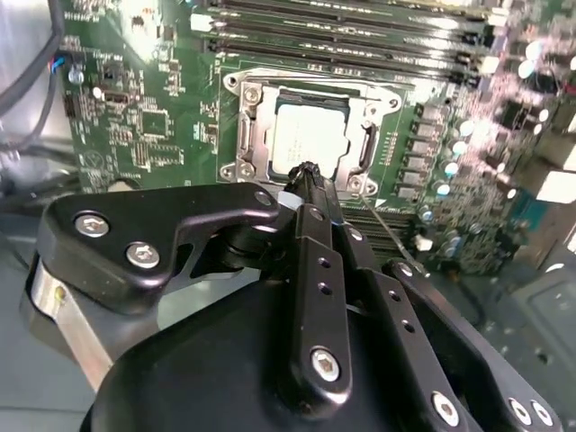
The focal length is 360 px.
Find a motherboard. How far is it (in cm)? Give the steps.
Location: (420, 103)
Edges: (73, 136), (570, 136)
Span in pixels = 570 − 73 = 497 px
Physical span ≈ 29.5 cm
Depth = focal length × physical span ÷ span in pixels = 360 × 29.5 ÷ 497 = 21.4 cm
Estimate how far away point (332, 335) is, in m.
0.071
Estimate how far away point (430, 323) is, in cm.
10.8
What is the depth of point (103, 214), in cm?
7.6
